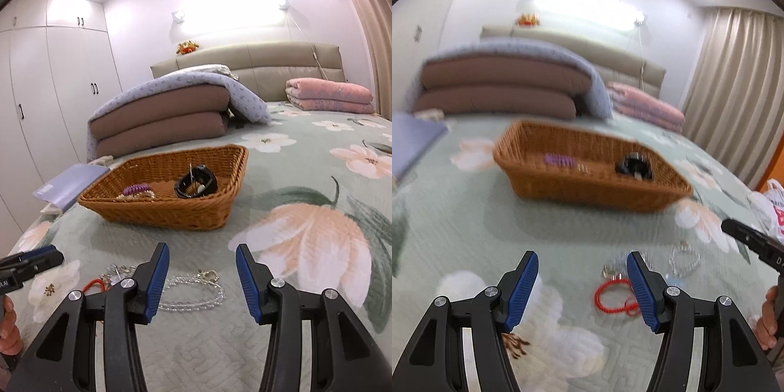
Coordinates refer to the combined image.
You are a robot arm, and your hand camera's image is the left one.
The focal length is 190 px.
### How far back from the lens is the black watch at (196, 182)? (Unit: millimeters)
316 mm

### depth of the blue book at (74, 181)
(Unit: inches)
20.9 in

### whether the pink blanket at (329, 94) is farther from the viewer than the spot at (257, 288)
yes

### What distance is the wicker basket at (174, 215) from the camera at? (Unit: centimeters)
22.9 cm

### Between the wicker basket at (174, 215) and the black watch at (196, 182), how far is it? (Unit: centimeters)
10.4 cm

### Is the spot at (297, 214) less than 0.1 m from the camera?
no

